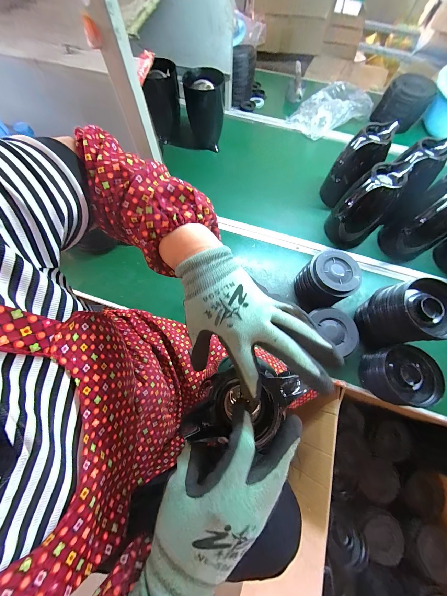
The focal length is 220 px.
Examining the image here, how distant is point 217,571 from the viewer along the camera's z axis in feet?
0.554

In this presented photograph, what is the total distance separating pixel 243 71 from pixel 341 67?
0.838m

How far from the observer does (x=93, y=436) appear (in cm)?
22.2

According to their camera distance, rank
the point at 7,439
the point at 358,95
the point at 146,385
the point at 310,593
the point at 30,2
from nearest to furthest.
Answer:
the point at 7,439 < the point at 146,385 < the point at 310,593 < the point at 30,2 < the point at 358,95

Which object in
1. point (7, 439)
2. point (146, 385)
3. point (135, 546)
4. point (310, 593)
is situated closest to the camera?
point (7, 439)

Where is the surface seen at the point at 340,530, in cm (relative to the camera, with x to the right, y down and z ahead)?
(32.5, 64.6, 60.1)

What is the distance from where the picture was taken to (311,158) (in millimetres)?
866

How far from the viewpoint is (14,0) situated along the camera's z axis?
483 millimetres

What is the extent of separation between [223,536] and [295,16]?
1916 mm

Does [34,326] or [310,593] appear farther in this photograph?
[310,593]

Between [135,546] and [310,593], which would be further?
[310,593]

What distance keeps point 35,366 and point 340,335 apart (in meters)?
0.532

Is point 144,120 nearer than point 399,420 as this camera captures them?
Yes

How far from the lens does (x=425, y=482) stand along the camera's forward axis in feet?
2.268

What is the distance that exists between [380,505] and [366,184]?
88.4 centimetres

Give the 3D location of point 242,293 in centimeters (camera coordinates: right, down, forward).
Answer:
(1.9, -0.5, 21.8)

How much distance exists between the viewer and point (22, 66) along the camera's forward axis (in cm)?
45.2

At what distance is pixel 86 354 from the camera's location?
23.5 cm

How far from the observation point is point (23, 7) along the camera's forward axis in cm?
47.3

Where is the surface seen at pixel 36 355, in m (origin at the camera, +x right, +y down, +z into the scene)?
(-0.166, 0.051, 0.193)

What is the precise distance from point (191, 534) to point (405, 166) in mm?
742

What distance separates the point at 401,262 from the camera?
2.138 ft

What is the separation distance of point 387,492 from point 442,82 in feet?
4.760
